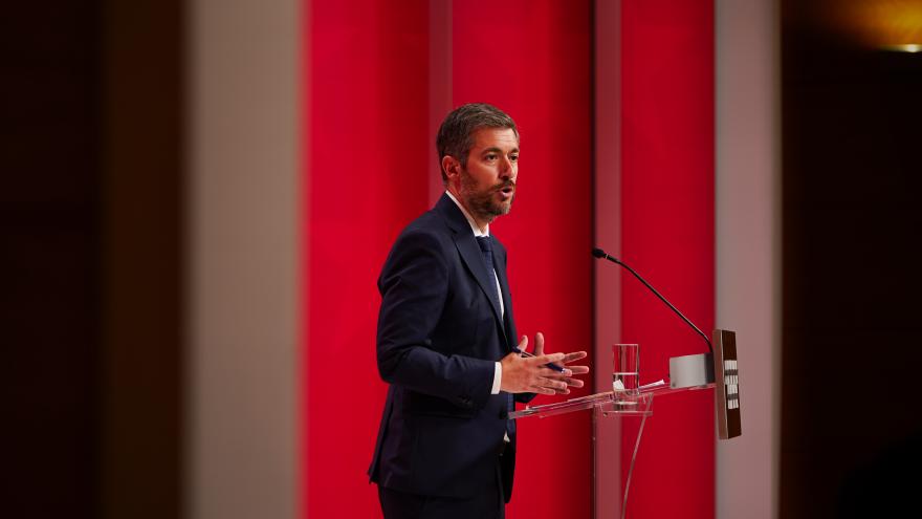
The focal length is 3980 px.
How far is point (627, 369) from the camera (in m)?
9.518
